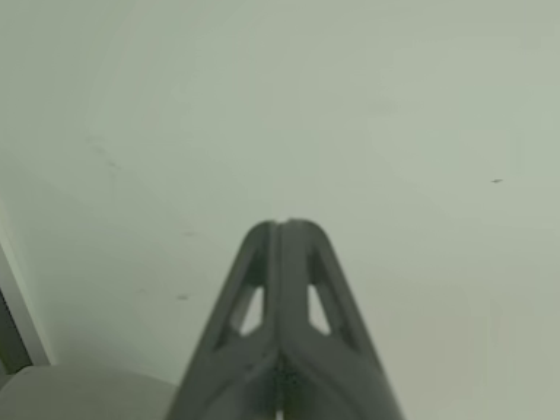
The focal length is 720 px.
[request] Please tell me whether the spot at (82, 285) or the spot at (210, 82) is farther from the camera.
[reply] The spot at (82, 285) is the farther one.
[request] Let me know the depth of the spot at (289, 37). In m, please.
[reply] I'd estimate 0.59 metres.
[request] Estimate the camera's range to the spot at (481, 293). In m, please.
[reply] I'd say 0.65 metres.
